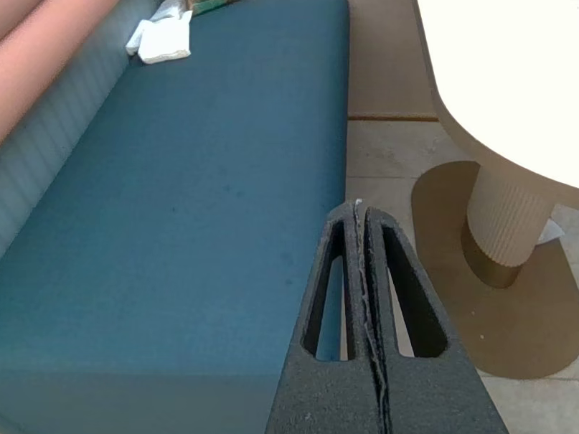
Measured from the camera, the farther of pixel (106, 45) and pixel (575, 75) is pixel (106, 45).
The distance between the lens and the counter at (571, 104) is 0.41 metres.
Looking at pixel (532, 294) and the blue bench seat at (199, 190), the camera sits closer to the blue bench seat at (199, 190).
From the lens, pixel (199, 227) is about 0.72 metres away.
Of pixel (89, 135) and pixel (138, 211), the more distant from the viewpoint is pixel (89, 135).
From the counter at (571, 104) to the blue bench seat at (199, 190) it is 0.55 metres.
The vector from pixel (199, 227) to pixel (575, 75) has a length of 0.52 metres.
The distance from pixel (89, 135) to pixel (532, 294) is 1.06 metres.
